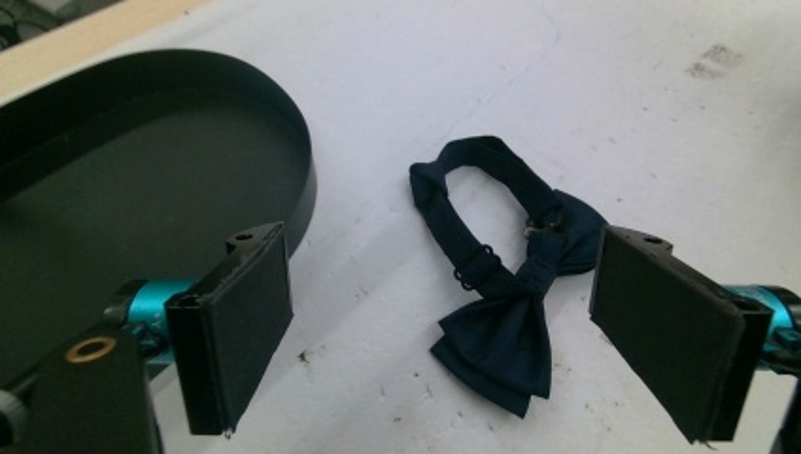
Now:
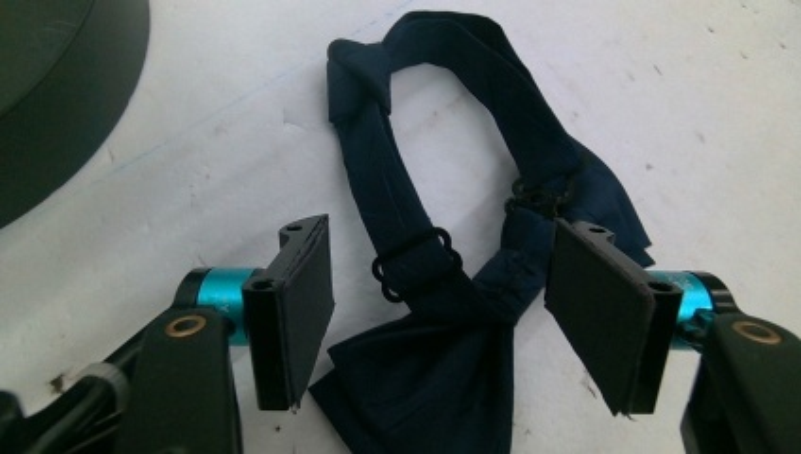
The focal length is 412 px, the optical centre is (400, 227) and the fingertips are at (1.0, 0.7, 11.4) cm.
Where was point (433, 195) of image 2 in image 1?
[481, 237]
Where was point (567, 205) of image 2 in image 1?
[561, 227]
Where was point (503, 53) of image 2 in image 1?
[504, 152]
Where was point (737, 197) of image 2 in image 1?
[691, 209]
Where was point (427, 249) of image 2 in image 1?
[481, 257]
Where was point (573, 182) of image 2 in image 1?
[560, 213]
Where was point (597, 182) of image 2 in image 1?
[579, 212]
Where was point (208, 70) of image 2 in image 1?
[347, 192]
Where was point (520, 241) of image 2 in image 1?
[535, 250]
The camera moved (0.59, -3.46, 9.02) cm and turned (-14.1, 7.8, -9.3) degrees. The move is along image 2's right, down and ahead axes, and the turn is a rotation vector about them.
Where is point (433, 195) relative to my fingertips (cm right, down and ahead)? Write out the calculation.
In image 1: (481, 237)
Lens distortion: small
Corrected for the turn = (481, 237) rotated by (14.1, -7.8, 9.3) degrees = (431, 144)
Parallax in y = 144 − 195 = -51 px
Pixels from centre = 144 − 227 = -83 px
Depth = (focal length × move down − pixels from centre × move ahead) / parallax = (412 × (-3.46) − (-83) × 9.02) / (-51) = (-1425.52 − (-748.66)) / (-51) = -676.86 / (-51) = 13.3 cm
Right of the camera = (x − centre x) × depth / focal length = (433 − 400) × 13.3 / 412 = 1.1 cm
Down from the camera = (y − centre y) × depth / focal length = (195 − 227) × 13.3 / 412 = -1.0 cm
Offset = (right, down, depth) − fingertips = (1.1, -1.0, 13.3) − (1.0, 0.7, 11.4) = (0.1, -1.7, 1.9) cm
Would the fingertips close on that exact spot? no
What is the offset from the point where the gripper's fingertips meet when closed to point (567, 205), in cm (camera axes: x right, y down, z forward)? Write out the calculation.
In image 1: (561, 227)
Lens distortion: small
Corrected for the turn = (561, 227) rotated by (14.1, -7.8, 9.3) degrees = (508, 148)
Parallax in x = 508 − 567 = -59 px
Pixels from centre = 508 − 400 = 108 px
Depth = (focal length × move right − pixels from centre × move ahead) / parallax = (412 × 0.59 − 108 × 9.02) / (-59) = (243.08 − 974.16) / (-59) = -731.08 / (-59) = 12.4 cm
Right of the camera = (x − centre x) × depth / focal length = (567 − 400) × 12.4 / 412 = 5.0 cm
Down from the camera = (y − centre y) × depth / focal length = (205 − 227) × 12.4 / 412 = -0.7 cm
Offset = (right, down, depth) − fingertips = (5.0, -0.7, 12.4) − (1.0, 0.7, 11.4) = (4.0, -1.4, 1.0) cm
Would the fingertips close on that exact spot? maybe
